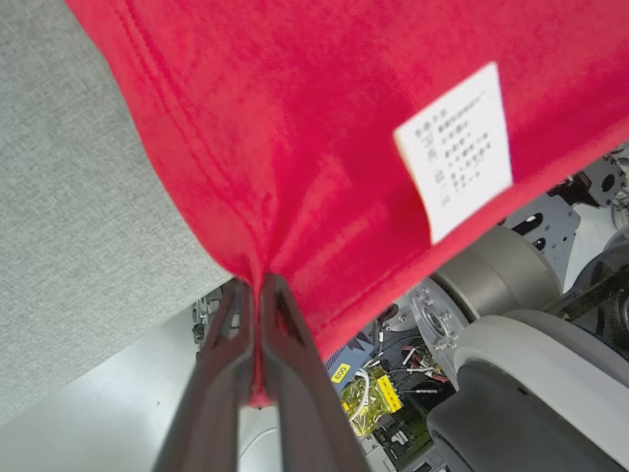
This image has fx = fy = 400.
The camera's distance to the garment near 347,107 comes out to 14.0 cm.
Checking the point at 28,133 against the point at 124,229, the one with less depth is the point at 28,133.
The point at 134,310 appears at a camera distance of 16.9 cm.
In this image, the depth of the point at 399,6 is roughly 13.8 cm.
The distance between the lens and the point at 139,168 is 14.1 cm.
